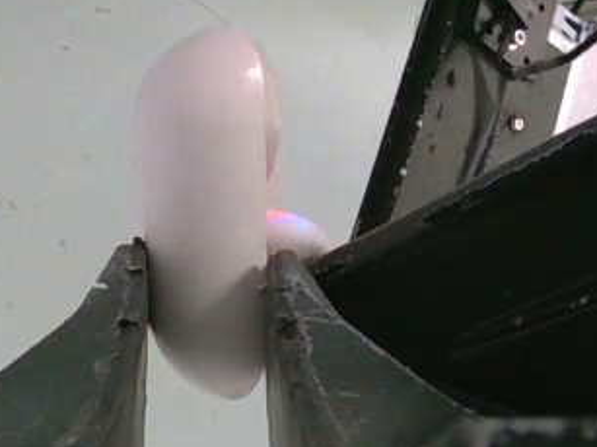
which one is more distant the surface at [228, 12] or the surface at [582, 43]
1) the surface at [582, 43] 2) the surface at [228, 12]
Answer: 1
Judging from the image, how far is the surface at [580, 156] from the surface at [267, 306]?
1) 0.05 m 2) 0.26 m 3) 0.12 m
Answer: 1
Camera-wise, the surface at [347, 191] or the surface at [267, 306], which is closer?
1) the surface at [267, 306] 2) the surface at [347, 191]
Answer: 1
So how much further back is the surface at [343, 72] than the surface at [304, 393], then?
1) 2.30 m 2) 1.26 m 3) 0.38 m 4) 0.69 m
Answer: 3
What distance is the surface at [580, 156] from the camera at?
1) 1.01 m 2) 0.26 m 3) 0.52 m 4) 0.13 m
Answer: 4
